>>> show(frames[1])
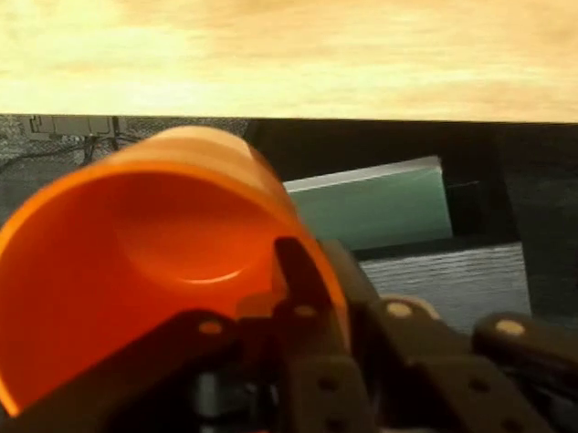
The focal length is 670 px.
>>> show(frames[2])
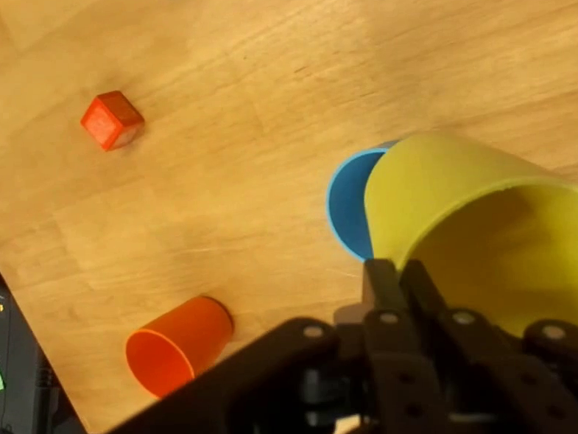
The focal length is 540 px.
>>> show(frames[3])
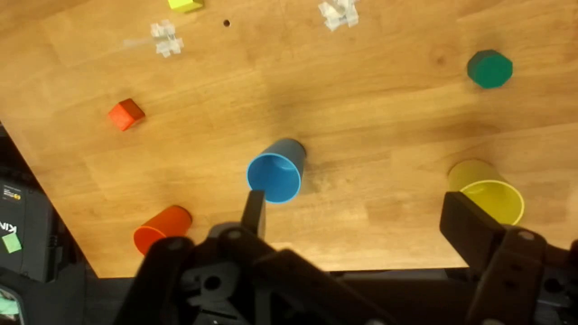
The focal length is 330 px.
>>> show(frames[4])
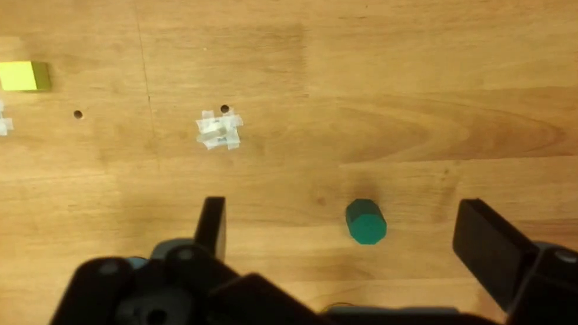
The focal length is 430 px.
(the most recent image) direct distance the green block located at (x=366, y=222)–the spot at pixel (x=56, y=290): 39.6 centimeters
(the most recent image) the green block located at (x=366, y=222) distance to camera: 46.6 centimeters
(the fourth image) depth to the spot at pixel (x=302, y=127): 46.6 centimeters
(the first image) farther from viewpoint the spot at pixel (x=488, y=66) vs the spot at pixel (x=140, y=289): the spot at pixel (x=488, y=66)
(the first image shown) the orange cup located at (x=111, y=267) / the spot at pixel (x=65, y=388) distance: 10.3 centimeters
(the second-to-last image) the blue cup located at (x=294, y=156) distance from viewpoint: 44.8 centimeters
